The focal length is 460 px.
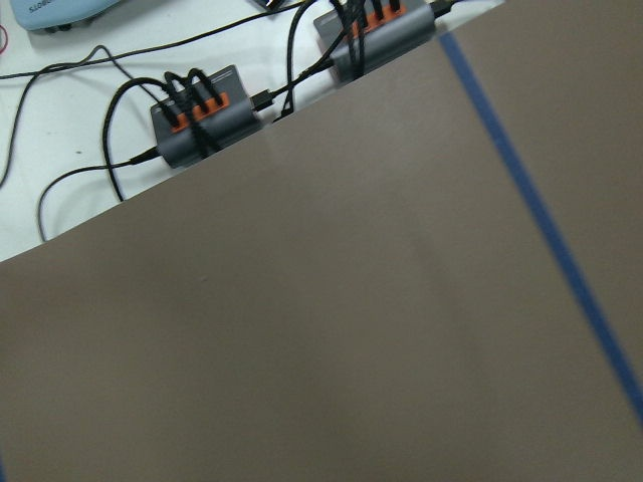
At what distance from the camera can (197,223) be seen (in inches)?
12.86

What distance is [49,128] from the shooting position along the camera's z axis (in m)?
0.486

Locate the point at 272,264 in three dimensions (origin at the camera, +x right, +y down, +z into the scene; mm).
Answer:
(-34, 17, 313)

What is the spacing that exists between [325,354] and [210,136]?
217 millimetres

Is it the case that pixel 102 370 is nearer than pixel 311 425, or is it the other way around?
pixel 311 425

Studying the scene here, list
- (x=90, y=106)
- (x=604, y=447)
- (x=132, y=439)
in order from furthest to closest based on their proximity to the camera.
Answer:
(x=90, y=106) → (x=132, y=439) → (x=604, y=447)

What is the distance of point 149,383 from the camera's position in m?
0.315

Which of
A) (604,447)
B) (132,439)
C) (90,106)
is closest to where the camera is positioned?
(604,447)

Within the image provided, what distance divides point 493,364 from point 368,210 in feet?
0.401

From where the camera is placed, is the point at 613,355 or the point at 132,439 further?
the point at 132,439

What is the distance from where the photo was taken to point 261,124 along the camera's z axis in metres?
0.422

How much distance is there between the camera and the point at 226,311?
0.313m

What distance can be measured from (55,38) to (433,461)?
0.548 meters

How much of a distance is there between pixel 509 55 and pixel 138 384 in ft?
1.090

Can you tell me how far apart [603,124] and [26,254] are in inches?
16.01

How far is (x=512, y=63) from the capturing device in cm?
30.5

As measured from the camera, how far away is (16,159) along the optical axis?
1.599ft

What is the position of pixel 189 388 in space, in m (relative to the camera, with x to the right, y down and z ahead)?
(-0.089, 0.099, 0.309)

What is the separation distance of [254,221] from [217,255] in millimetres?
35

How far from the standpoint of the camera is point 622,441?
10.24 inches

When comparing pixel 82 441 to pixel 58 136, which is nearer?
pixel 82 441

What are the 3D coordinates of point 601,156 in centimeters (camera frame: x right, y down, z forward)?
(17.2, -5.2, 28.7)

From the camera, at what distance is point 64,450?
318 mm
